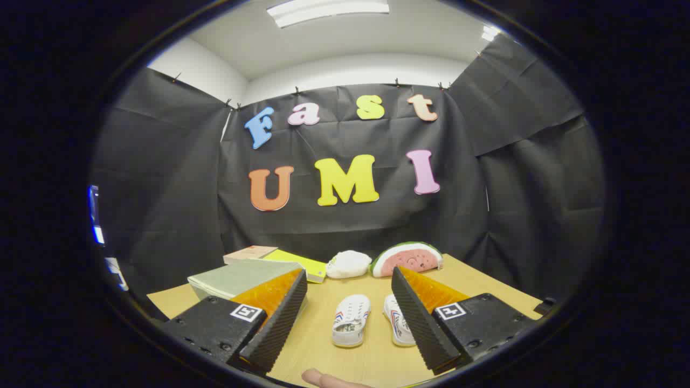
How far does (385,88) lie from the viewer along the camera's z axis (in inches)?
40.96

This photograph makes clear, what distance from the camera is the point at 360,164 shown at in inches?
38.29

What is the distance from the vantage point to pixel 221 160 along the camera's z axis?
952 mm

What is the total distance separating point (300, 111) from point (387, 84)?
0.719 metres

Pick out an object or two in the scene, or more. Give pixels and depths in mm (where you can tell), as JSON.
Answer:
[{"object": "book", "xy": [294, 261]}, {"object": "watermelon toy", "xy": [408, 259], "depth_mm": 610}, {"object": "box", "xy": [240, 277]}, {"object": "table", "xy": [474, 281], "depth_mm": 394}, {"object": "white pouch", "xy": [349, 264], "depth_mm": 612}]

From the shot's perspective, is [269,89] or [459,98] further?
[269,89]

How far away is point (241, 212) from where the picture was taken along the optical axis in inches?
36.37

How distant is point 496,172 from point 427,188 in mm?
486

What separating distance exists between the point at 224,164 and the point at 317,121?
0.729 m

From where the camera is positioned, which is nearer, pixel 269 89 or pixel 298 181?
pixel 298 181

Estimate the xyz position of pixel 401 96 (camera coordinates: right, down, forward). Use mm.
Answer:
(379, -865, 1032)

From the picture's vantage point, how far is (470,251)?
89.5 cm

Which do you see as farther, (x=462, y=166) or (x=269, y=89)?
(x=269, y=89)

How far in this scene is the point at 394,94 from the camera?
1037 millimetres

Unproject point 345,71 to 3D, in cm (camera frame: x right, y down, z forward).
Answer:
(-4.3, -129.5, 113.0)

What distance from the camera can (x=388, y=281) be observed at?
1.817 feet

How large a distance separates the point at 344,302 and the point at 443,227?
81.4 cm

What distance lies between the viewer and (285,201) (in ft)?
3.099
